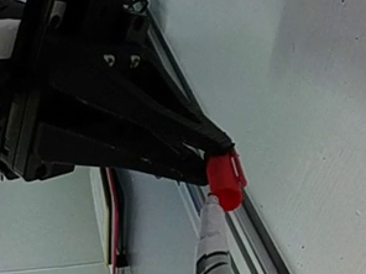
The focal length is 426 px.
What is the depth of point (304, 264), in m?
0.268
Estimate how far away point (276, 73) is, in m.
0.297
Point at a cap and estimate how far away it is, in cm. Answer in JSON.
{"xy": [224, 174], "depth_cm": 16.2}
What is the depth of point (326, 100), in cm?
24.4
